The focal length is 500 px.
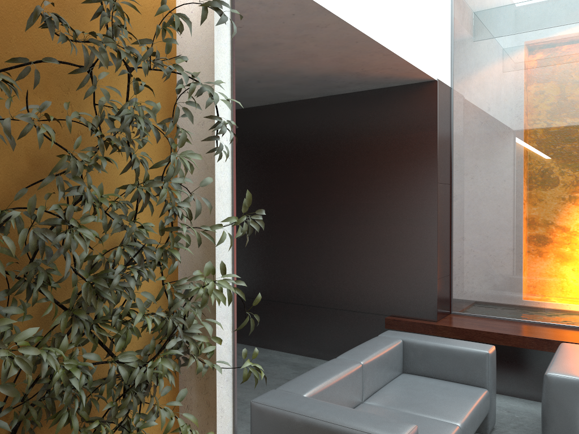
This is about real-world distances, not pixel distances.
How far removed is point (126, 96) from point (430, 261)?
12.5 ft

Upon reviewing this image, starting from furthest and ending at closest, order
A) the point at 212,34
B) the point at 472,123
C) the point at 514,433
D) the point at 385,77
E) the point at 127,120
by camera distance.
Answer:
the point at 472,123 > the point at 385,77 > the point at 514,433 > the point at 212,34 > the point at 127,120

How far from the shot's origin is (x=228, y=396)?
7.93 ft

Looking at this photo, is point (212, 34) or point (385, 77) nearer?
point (212, 34)

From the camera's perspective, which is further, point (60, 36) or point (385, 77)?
point (385, 77)

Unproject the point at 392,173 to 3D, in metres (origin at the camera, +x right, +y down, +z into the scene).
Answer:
(1.07, -0.46, 5.22)

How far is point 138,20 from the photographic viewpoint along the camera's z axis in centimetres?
226

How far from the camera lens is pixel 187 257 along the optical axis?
2438 millimetres

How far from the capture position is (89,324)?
6.09 ft

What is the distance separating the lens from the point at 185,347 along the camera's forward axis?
2014 mm

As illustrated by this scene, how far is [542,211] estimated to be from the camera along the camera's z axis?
4.86 meters

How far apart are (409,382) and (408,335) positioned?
43 cm

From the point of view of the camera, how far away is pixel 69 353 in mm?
1999

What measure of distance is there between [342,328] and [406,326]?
31.8 inches

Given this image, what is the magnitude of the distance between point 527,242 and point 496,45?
200cm

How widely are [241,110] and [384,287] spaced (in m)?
2.84

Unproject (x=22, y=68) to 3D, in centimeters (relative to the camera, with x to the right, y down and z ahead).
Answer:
(-98, -55, 184)

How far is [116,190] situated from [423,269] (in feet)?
12.2

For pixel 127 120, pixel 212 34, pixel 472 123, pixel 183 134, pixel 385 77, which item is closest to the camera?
pixel 127 120

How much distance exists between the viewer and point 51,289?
5.74 feet

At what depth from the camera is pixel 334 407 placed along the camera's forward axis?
2706 millimetres

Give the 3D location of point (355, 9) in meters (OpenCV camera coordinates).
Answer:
(0.46, -1.44, 3.49)

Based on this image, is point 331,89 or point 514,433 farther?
point 331,89
